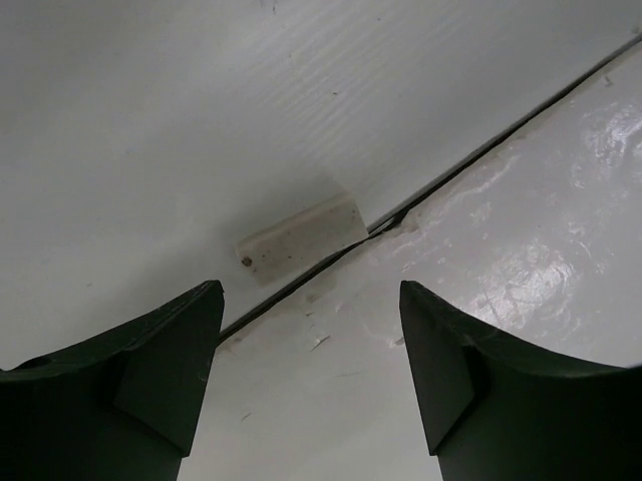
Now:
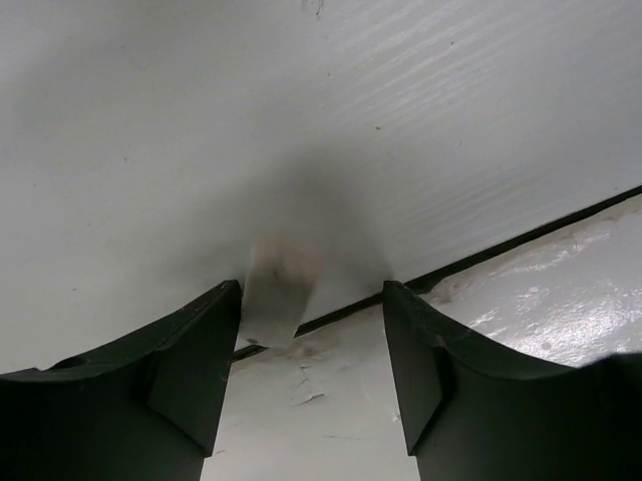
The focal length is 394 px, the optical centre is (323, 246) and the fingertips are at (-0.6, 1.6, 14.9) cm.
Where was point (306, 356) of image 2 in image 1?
[309, 303]
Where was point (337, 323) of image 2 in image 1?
[331, 267]
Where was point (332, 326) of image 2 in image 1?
[327, 270]
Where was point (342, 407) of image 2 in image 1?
[347, 344]
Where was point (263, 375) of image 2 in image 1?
[274, 329]
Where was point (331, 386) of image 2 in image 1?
[335, 326]
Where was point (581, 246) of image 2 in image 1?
[506, 163]
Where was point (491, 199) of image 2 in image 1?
[431, 138]
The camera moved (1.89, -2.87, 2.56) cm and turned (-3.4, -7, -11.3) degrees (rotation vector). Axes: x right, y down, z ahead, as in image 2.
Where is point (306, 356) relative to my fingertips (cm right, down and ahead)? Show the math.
Match in image 1: (309, 303)
Lens distortion: small
Without the rotation = (309, 303) rotated by (3.4, 7, 11.3) degrees = (348, 280)
Disparity in y = 280 - 356 = -76 px
Pixels from centre = 280 - 246 = 34 px
Depth = (focal length × move down - pixels from centre × move ahead) / disparity = (394 × (-2.87) - 34 × 2.56) / (-76) = (-1130.78 - 87.04) / (-76) = -1217.82 / (-76) = 16.0 cm
Right of the camera = (x - centre x) × depth / focal length = (306 - 323) × 16.0 / 394 = -0.7 cm
Down from the camera = (y - centre y) × depth / focal length = (356 - 246) × 16.0 / 394 = 4.5 cm
Offset = (right, down, depth) - fingertips = (-0.7, 4.5, 16.0) - (-0.6, 1.6, 14.9) = (-0.1, 2.9, 1.1) cm
Is that point where the fingertips would close? no
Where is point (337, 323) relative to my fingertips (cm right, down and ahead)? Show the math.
Match in image 1: (331, 267)
Lens distortion: small
Without the rotation = (331, 267) rotated by (3.4, 7, 11.3) degrees = (377, 250)
Disparity in y = 250 - 323 = -73 px
Pixels from centre = 250 - 246 = 4 px
Depth = (focal length × move down - pixels from centre × move ahead) / disparity = (394 × (-2.87) - 4 × 2.56) / (-73) = (-1130.78 - 10.24) / (-73) = -1141.02 / (-73) = 15.6 cm
Right of the camera = (x - centre x) × depth / focal length = (337 - 323) × 15.6 / 394 = 0.6 cm
Down from the camera = (y - centre y) × depth / focal length = (323 - 246) × 15.6 / 394 = 3.0 cm
Offset = (right, down, depth) - fingertips = (0.6, 3.0, 15.6) - (-0.6, 1.6, 14.9) = (1.2, 1.4, 0.7) cm
Is that point where the fingertips would close? maybe
